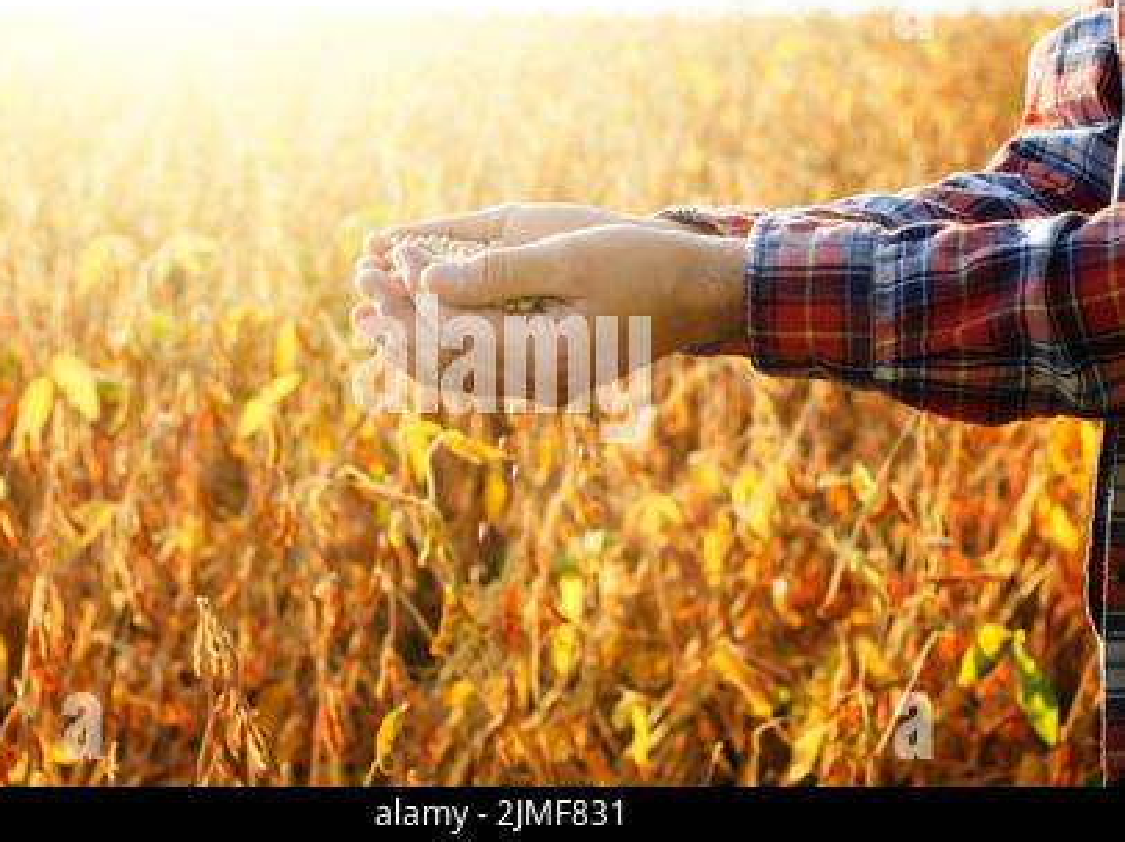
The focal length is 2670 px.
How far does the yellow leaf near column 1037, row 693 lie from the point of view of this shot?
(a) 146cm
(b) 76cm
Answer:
(a)
